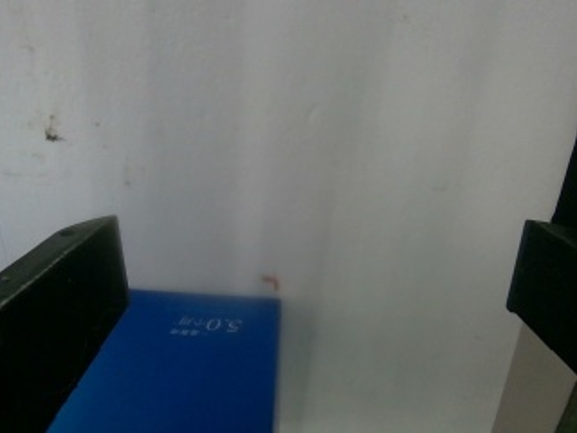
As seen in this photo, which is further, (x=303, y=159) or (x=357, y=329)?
(x=357, y=329)

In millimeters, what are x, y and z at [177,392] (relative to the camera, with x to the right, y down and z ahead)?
(-45, 71, 155)

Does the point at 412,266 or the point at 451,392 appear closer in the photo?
the point at 412,266

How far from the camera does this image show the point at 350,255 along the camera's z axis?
0.704 feet

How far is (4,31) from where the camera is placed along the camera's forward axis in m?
0.176

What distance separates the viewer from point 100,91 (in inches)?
7.29

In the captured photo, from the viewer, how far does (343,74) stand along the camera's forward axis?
0.597 ft

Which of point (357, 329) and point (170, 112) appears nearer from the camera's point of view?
point (170, 112)

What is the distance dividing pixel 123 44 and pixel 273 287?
0.145m

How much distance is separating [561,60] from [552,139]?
0.036 meters

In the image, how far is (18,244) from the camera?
0.704 ft

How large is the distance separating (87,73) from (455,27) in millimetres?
170

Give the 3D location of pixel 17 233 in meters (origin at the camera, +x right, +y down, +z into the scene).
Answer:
(-0.151, 0.010, 0.212)

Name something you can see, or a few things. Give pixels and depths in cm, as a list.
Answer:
- blue box (193,359): 17.2 cm

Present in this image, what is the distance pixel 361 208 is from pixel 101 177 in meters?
0.136

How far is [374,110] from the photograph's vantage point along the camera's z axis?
188 mm

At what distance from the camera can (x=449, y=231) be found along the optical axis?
0.209 metres

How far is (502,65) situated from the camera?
0.180 m
